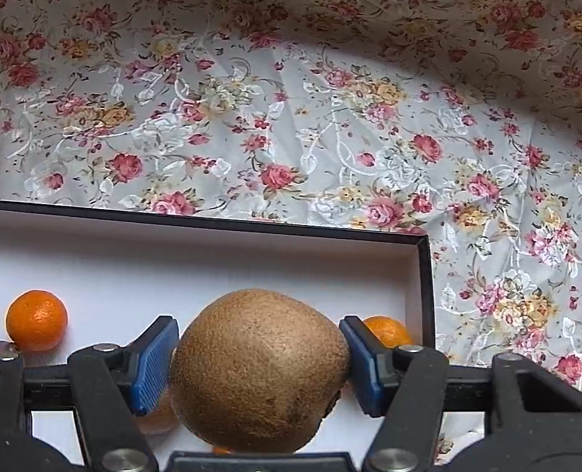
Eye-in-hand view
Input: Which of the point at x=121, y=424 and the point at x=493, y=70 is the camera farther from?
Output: The point at x=493, y=70.
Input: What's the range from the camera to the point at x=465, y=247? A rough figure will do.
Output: 31 centimetres.
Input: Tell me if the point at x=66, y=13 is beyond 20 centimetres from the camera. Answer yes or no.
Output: Yes.
